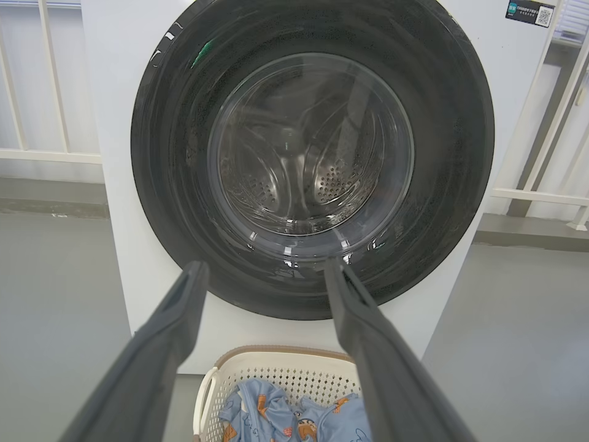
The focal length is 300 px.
Q1. Estimate, in the real 3D scene, the distance from the surface at [487, 37] to the surface at [569, 224]. Answer in a sentence.
A1. The real-world distance between the surface at [487, 37] and the surface at [569, 224] is approximately 1436 mm.

Q2. How far into the scene is the surface at [500, 314], counting from the camera? Answer in a sentence.
A2. The surface at [500, 314] sits 915 mm from the camera.

Q3. Which is the more distant of the surface at [569, 224] and the surface at [141, 239]? Answer in a sentence.
A3. Looking at the surface at [569, 224] and the surface at [141, 239], the one further back is the surface at [569, 224].

Q4. camera to the surface at [487, 37] distance pls
Answer in a sentence.
A4. Looking through the camera, the surface at [487, 37] is about 374 mm away.

